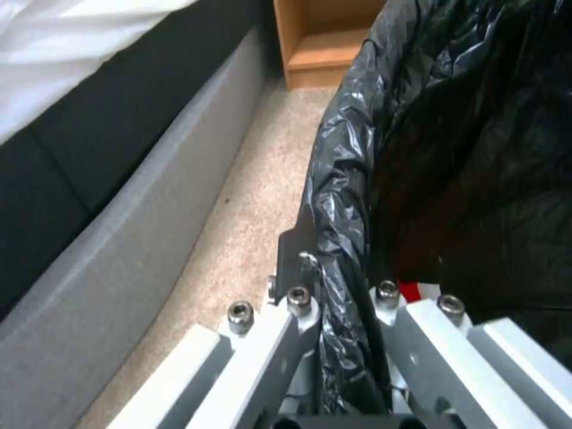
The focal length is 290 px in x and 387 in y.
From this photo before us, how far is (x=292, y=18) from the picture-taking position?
88.6 cm

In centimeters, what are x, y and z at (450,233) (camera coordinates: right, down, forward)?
(13.6, 0.9, 24.0)

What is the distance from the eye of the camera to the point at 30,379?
347 millimetres

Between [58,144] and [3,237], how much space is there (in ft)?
0.333

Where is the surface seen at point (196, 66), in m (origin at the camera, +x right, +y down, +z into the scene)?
(-0.182, -0.232, 0.584)

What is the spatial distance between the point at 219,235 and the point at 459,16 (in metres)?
0.495

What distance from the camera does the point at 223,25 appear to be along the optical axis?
2.149ft

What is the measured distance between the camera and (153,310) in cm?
48.8

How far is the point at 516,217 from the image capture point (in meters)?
0.211

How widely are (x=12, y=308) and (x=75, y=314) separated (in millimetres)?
64

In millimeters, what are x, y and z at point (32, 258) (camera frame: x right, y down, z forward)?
(-316, 37, 353)

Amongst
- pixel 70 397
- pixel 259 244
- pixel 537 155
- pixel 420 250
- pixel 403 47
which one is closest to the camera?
pixel 403 47

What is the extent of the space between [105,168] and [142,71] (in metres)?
0.133

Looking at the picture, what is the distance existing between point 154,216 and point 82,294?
13.4 centimetres

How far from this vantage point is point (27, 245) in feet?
1.138

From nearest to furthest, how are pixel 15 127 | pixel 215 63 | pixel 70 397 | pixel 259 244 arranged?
pixel 15 127 < pixel 70 397 < pixel 259 244 < pixel 215 63

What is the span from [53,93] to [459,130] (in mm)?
433

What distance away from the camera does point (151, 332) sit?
1.567ft

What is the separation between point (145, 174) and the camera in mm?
471

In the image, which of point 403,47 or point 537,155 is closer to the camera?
point 403,47

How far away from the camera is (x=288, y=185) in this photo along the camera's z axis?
0.621 metres

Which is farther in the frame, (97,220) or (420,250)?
(97,220)

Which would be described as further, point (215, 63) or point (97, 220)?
point (215, 63)
